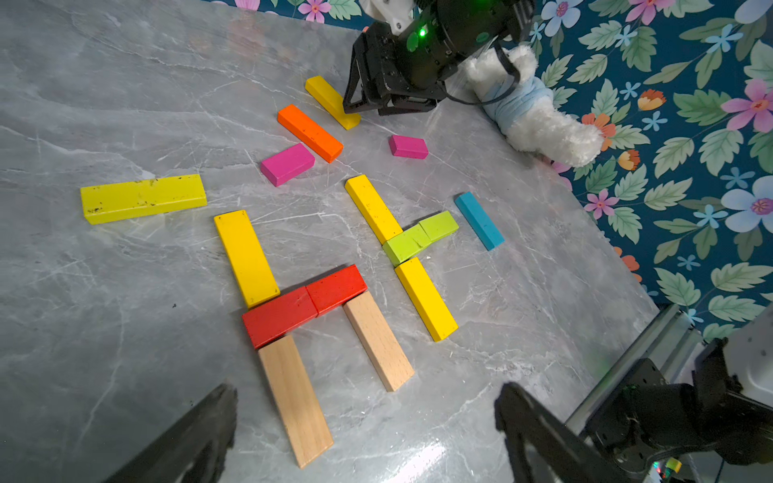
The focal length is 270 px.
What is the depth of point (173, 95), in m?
0.321
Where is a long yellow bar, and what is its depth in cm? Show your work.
Pixel: (368, 202)
Edge pixels: (353, 177), (392, 237)
Apparent span = sqrt((392 - 353)^2 + (237 - 177)^2) = 72 px
Real span ≈ 8.9 cm
Distance = focal length * real span / apparent span = 270 * 8.9 / 72 = 33.4 cm
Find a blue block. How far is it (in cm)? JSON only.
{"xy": [471, 208], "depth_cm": 41.3}
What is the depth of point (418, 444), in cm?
25.3
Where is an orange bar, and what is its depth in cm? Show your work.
Pixel: (291, 118)
Edge pixels: (281, 109), (337, 155)
Apparent span = sqrt((337 - 281)^2 + (155 - 109)^2) = 72 px
Real span ≈ 9.3 cm
Distance = focal length * real span / apparent span = 270 * 9.3 / 72 = 34.9 cm
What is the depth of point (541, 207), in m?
0.518
